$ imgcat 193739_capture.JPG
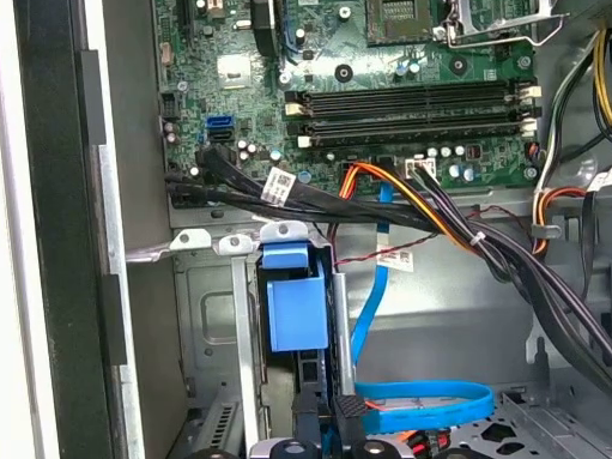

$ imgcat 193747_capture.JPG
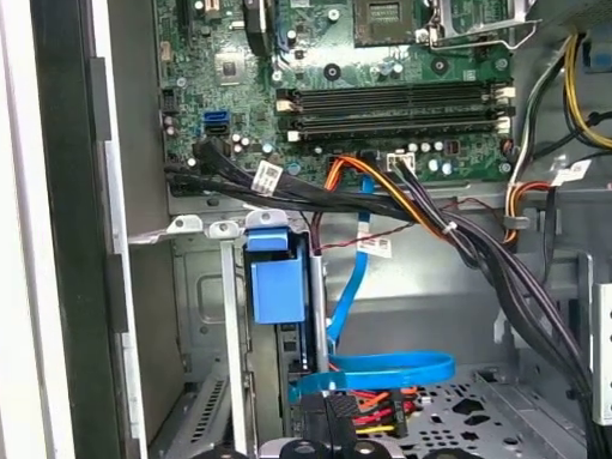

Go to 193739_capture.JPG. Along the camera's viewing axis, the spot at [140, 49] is 10.8 inches out.
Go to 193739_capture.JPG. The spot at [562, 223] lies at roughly 11.2 inches from the camera.
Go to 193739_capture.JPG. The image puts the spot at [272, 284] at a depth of 6.8 inches.
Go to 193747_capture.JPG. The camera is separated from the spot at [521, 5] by 12.1 inches.
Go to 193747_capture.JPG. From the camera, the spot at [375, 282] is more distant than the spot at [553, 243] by 3.3 inches.
